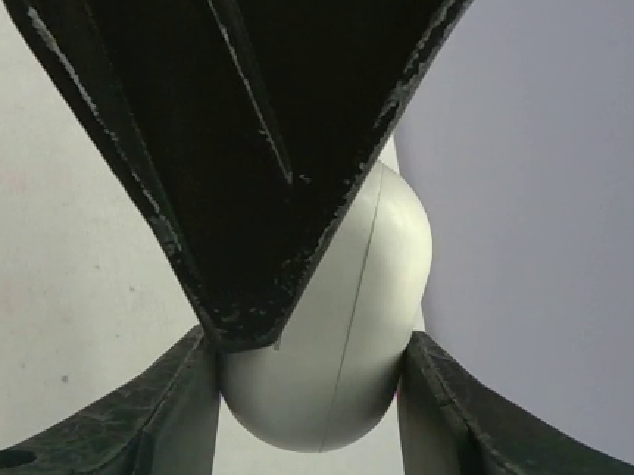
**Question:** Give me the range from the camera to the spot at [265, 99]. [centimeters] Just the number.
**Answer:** 9.7

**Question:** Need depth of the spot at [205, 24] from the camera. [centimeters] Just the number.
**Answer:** 9.2

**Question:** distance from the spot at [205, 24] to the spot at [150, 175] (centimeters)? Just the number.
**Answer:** 2.6

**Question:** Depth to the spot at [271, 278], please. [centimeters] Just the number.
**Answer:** 11.3

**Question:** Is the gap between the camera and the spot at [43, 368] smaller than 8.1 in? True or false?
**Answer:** False

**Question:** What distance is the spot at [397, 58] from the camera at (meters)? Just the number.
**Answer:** 0.093

